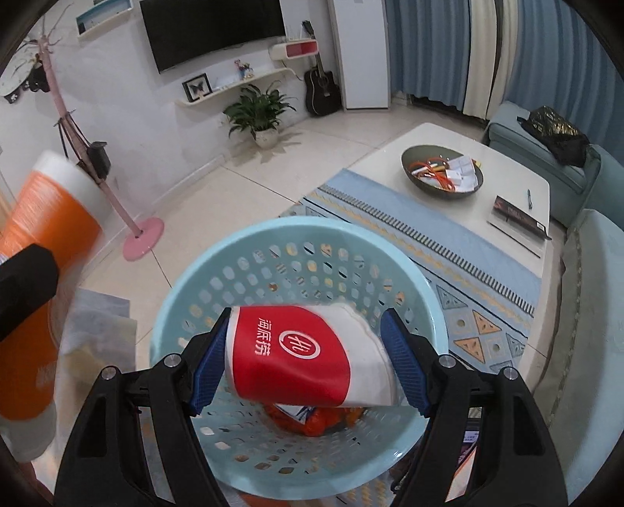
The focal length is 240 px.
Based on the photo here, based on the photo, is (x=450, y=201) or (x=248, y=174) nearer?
(x=450, y=201)

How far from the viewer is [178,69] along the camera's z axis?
1.042 metres

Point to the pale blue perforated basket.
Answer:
(249,273)

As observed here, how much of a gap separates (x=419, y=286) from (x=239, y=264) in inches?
7.64

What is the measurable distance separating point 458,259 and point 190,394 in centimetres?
56.3

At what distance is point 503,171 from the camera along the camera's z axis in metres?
0.660

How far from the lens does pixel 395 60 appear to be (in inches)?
67.07

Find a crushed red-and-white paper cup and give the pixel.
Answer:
[308,355]

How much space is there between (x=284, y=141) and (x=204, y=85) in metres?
0.806

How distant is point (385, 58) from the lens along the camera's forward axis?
1584 millimetres

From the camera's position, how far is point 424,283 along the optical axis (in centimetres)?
18.8

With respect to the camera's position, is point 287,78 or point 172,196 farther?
point 287,78

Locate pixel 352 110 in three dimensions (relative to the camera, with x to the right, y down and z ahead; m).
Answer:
(0.413, -1.440, 2.095)

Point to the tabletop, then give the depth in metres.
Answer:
(506, 179), 0.629 metres

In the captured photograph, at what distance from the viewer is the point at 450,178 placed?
2.015ft

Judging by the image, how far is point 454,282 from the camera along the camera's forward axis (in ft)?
1.467

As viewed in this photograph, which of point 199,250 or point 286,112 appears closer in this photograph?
point 199,250

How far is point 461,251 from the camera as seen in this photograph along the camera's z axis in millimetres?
490

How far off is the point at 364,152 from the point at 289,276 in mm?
1495

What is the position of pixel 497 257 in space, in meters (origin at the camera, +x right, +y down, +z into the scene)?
(0.456, 0.011, 0.462)
